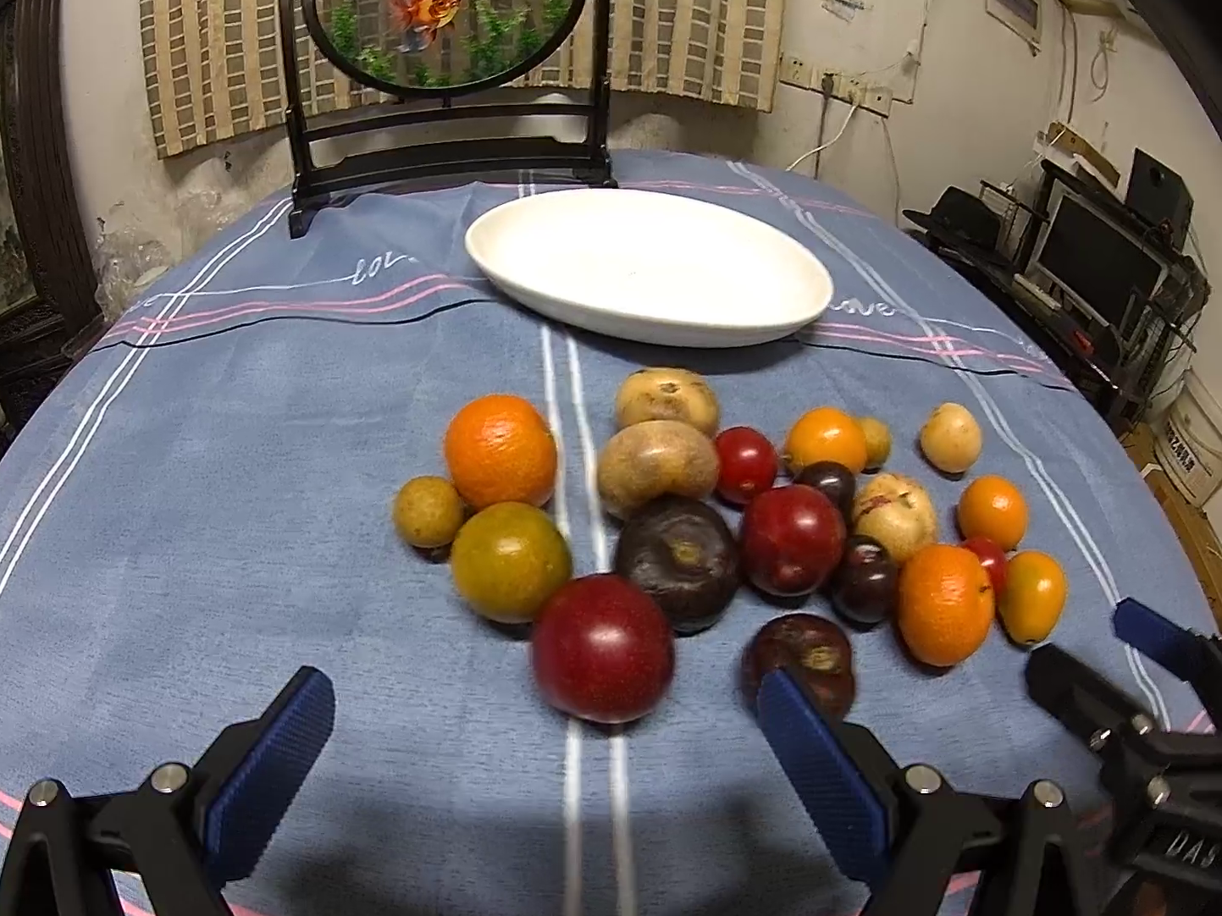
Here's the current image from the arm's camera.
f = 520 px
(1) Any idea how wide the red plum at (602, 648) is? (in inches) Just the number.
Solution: 1.5
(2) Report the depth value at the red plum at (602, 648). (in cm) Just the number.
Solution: 12.7
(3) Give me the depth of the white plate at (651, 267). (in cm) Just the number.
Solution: 34.3
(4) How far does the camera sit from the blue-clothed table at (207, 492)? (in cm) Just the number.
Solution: 20.6
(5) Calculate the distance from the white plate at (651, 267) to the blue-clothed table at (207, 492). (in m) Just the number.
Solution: 0.321
